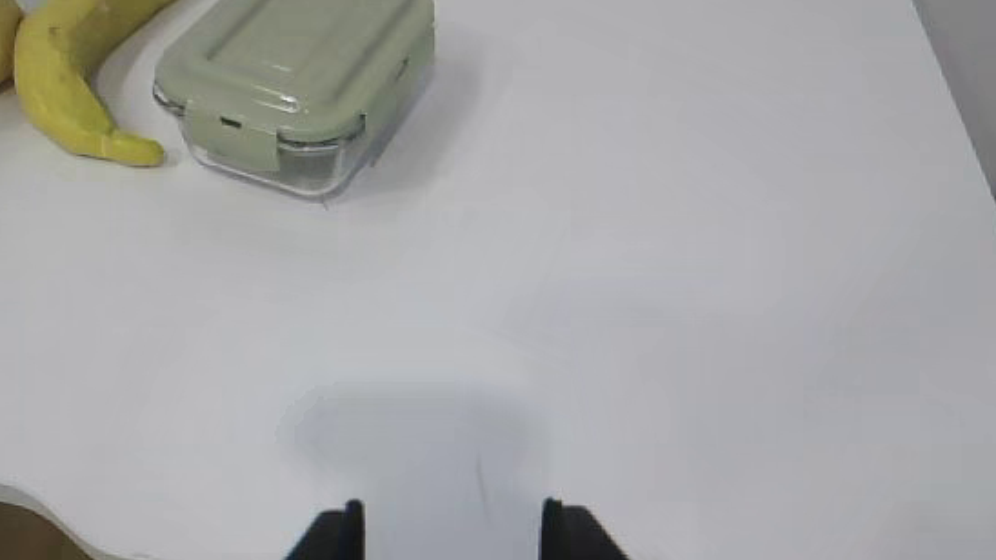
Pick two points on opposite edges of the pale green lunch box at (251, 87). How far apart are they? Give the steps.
True size ≈ 12.8 cm
Edges: (155, 87), (418, 87)
Size in pixels = 418 - 155 = 263 px
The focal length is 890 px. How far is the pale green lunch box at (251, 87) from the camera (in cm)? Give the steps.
Depth = focal length × true size / size in pixels = 890 × 12.8 / 263 = 43.3 cm
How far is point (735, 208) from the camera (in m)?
0.468
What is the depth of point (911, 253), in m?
0.457
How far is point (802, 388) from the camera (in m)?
0.400
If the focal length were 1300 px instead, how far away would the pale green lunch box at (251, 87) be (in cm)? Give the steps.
Depth = focal length × true size / size in pixels = 1300 × 12.8 / 263 = 63.3 cm
